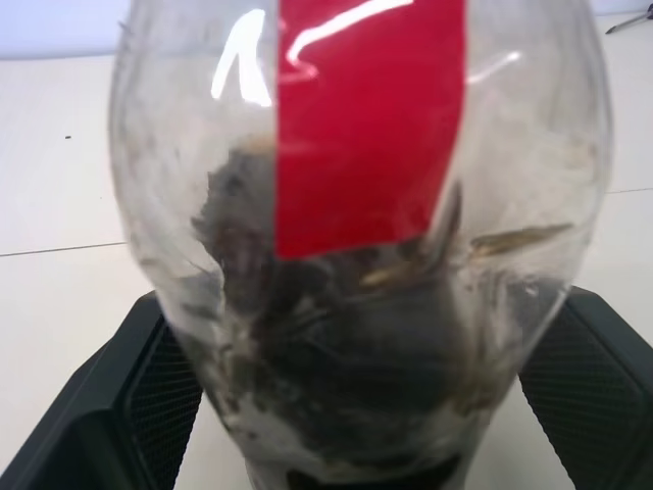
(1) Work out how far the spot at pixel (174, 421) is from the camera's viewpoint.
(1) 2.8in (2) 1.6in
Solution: 1
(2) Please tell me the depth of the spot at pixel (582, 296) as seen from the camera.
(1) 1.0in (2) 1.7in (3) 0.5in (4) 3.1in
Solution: 4
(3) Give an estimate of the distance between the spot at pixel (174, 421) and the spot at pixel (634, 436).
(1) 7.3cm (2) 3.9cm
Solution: 1
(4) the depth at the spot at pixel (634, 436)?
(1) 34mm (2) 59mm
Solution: 2
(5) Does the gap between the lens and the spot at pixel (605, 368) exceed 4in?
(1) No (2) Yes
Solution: 1
